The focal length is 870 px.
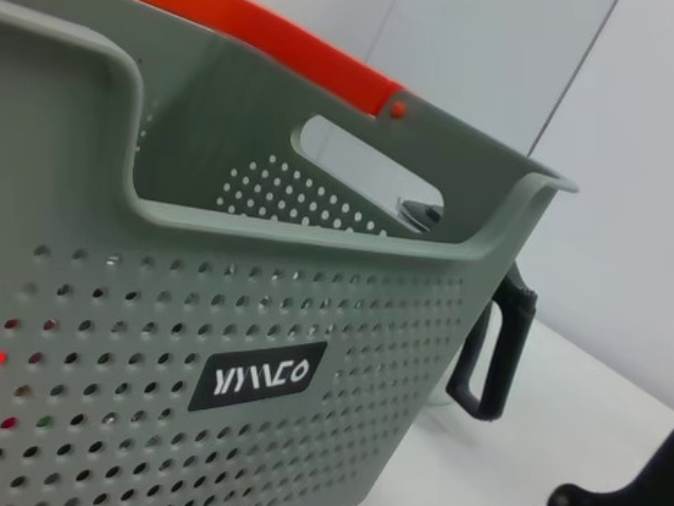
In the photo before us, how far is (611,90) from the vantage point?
3.098ft

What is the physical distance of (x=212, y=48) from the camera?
1.702 ft

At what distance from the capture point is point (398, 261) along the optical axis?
316mm

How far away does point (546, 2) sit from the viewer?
822 mm

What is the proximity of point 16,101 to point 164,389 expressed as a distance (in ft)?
0.362

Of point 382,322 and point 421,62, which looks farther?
point 421,62

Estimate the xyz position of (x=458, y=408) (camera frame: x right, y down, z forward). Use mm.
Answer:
(88, 112, 636)

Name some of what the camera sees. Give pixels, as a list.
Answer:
- black handle (493,351)

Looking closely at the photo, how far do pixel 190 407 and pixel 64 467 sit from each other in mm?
42

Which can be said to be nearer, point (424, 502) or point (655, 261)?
point (424, 502)

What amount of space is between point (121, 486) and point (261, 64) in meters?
0.315

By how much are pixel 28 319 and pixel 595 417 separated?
634 mm

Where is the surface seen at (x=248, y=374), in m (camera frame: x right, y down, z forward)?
(-0.029, 0.040, 0.285)

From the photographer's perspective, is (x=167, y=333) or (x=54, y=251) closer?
(x=54, y=251)

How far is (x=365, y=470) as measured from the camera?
0.408 metres

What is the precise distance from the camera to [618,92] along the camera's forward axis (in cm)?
94.0

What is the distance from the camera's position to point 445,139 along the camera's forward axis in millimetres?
462

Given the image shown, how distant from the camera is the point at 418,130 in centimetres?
47.4
